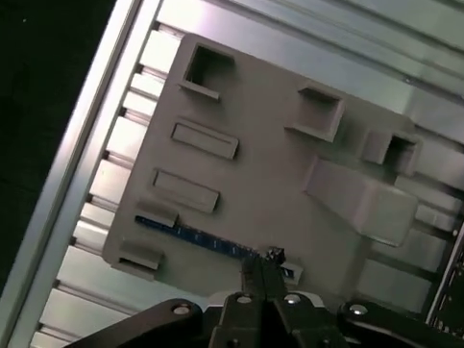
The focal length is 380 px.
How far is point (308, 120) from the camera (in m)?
0.326
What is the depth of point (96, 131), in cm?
32.6
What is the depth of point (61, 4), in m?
1.099
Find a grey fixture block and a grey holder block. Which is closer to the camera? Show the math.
Grey fixture block: pixel (241, 126), depth ~ 32.4 cm
Grey holder block: pixel (378, 209), depth ~ 19.1 cm
Compare the depths: 19.1 < 32.4
Closer: grey holder block
